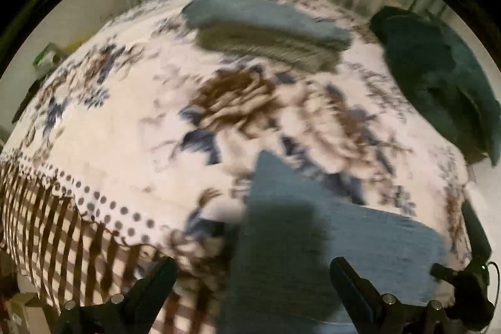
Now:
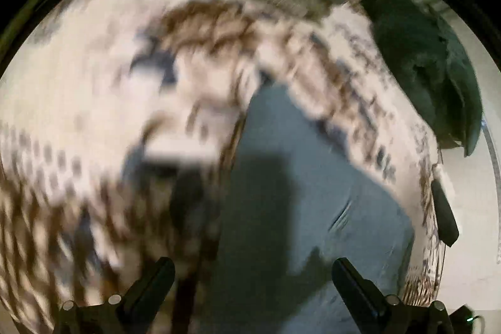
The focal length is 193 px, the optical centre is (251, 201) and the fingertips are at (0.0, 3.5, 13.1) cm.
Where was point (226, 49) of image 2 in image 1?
[254, 125]
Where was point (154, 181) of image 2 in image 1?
[209, 232]
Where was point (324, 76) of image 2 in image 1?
[340, 130]
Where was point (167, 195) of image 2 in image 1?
[221, 244]
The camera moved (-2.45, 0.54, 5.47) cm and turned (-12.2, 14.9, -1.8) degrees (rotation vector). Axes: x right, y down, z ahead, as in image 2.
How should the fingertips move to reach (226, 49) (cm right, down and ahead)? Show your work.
Same point in image 1: (254, 125)
Lens distortion: too large to triangulate
Depth ≈ 15.3 cm
Right of the camera ≈ -2.7 cm
Down from the camera ≈ -15.7 cm
Offset = (right, down, depth) - fingertips = (-2.7, -15.7, 15.3) - (0.0, 3.5, 13.1) = (-2.7, -19.2, 2.2) cm
Between the fingers? no
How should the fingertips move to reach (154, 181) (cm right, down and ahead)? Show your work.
Same point in image 1: (209, 232)
Lens distortion: small
With the camera's turn undone = (209, 232) rotated by (12.2, -14.9, 1.8) degrees = (152, 189)
Parallax in y = 189 - 181 = 8 px, too small to triangulate
Depth ≈ 12.0 cm
Right of the camera ≈ -6.7 cm
Down from the camera ≈ -1.4 cm
Offset = (right, down, depth) - fingertips = (-6.7, -1.4, 12.0) - (0.0, 3.5, 13.1) = (-6.7, -4.9, -1.1) cm
Between the fingers? no
